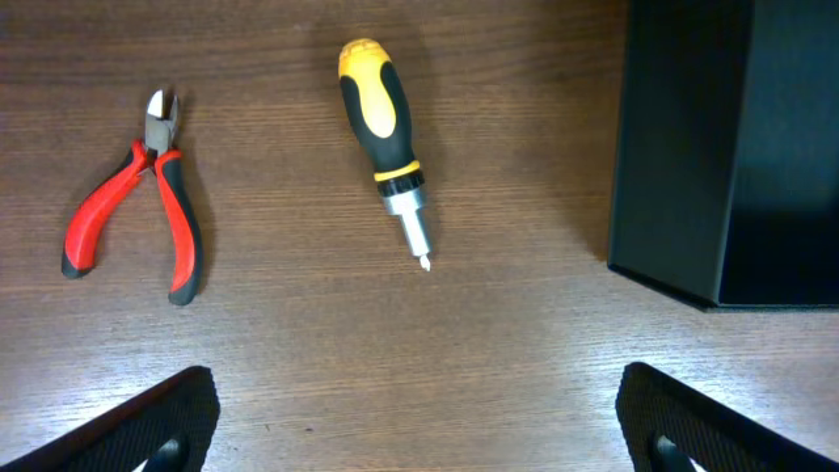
**Question:** Give me the fingertip distance to the screwdriver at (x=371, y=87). No need to be exact.
**Answer:** 6 in

